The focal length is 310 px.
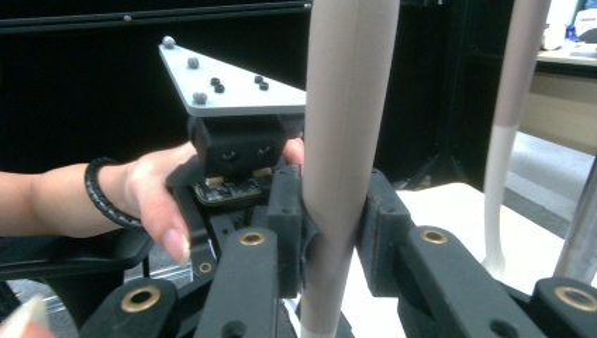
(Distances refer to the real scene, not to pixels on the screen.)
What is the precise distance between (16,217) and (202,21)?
73.6 centimetres

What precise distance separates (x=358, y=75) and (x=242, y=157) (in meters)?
0.102

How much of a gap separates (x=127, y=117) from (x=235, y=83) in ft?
3.041

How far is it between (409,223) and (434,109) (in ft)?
4.509

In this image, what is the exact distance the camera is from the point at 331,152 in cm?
8.0

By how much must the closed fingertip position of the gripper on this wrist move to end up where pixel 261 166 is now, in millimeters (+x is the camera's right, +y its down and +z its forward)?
(-30, -8, 64)

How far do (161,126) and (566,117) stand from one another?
183.7 cm

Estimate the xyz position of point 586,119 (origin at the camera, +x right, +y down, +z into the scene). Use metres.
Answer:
(1.346, -0.234, 1.420)

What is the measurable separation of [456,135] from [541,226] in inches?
28.09

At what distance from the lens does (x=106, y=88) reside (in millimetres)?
887

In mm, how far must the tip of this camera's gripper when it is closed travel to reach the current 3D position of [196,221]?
71

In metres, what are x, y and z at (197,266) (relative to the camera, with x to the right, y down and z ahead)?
(-0.044, 0.043, 0.134)

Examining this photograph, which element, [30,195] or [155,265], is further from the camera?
[155,265]

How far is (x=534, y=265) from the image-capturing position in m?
0.433

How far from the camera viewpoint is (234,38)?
0.948 metres

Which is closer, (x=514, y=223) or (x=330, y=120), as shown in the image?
(x=330, y=120)

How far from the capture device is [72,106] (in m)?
0.881

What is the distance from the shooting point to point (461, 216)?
544 millimetres

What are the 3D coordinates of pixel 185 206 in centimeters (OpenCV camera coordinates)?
(-5.7, 1.9, 15.5)

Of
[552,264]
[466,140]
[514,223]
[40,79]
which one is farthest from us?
[466,140]

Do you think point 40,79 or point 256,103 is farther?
point 40,79

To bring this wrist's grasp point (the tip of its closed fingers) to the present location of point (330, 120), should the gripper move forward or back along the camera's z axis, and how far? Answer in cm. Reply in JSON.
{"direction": "back", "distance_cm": 3.6}

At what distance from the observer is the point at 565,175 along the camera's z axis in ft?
6.098

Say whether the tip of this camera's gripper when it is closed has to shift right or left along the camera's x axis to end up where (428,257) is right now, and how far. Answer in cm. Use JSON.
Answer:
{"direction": "right", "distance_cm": 2.0}

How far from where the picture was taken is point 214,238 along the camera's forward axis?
148mm

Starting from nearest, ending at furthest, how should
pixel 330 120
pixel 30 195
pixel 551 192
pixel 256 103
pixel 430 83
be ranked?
pixel 330 120, pixel 256 103, pixel 30 195, pixel 430 83, pixel 551 192

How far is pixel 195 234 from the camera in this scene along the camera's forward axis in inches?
5.65
